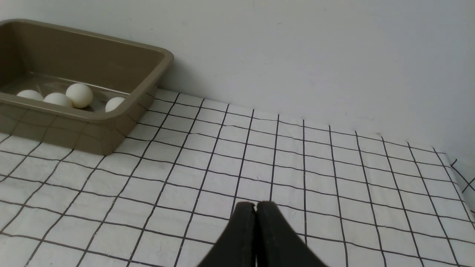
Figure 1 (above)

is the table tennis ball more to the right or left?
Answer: left
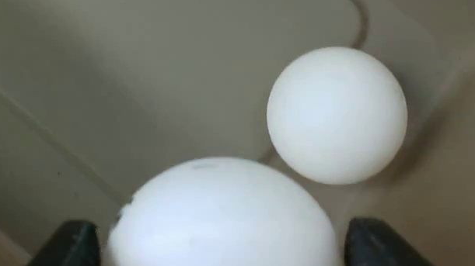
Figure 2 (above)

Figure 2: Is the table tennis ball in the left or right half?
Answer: right
